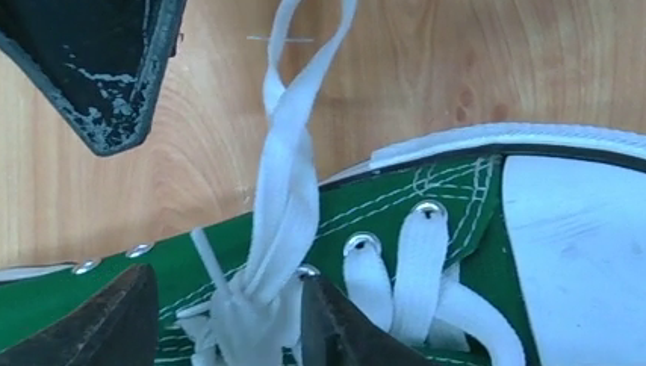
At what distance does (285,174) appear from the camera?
158mm

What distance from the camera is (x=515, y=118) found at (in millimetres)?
204

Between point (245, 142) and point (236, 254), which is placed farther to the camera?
point (245, 142)

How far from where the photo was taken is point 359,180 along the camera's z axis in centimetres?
18.0

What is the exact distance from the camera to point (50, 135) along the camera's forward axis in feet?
0.752

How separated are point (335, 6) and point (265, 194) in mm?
83

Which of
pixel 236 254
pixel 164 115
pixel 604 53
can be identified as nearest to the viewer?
pixel 236 254

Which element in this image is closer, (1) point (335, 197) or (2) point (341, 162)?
(1) point (335, 197)

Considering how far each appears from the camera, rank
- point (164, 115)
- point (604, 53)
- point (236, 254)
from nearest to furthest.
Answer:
point (236, 254)
point (604, 53)
point (164, 115)

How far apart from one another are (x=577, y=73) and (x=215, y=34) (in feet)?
0.372

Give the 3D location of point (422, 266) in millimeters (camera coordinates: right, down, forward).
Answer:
(24, 20, 160)

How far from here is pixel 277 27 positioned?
0.703 feet

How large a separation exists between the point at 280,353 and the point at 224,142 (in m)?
0.087

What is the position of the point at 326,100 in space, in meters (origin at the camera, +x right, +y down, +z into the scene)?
(0.000, -0.027, 0.213)

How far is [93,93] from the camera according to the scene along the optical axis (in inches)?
4.84

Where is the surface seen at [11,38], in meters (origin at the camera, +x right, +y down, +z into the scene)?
(-0.056, -0.026, 0.113)

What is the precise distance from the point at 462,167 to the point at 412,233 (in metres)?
0.023

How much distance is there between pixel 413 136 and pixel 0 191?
152 millimetres

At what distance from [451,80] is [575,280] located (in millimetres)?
74

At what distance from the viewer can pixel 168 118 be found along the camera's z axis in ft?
0.727

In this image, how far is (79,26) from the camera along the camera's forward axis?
11.4 cm

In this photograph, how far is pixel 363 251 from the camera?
16.5 cm

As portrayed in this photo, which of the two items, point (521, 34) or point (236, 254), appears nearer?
point (236, 254)
